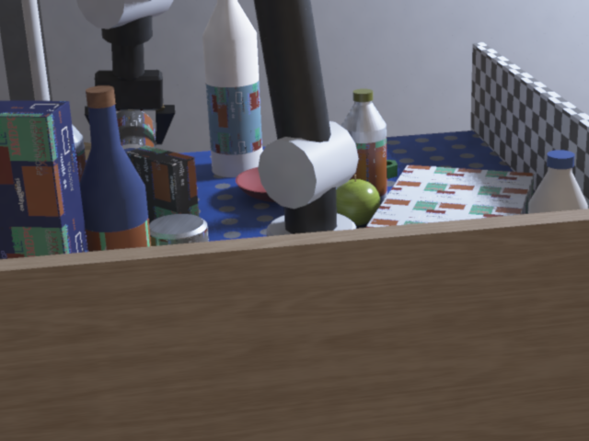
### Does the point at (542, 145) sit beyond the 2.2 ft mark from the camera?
yes

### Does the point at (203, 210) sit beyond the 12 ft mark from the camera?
no

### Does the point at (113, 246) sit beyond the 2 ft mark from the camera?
yes

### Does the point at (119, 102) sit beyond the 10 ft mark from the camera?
no

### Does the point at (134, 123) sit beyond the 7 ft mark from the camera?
no

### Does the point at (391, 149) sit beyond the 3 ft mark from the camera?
yes

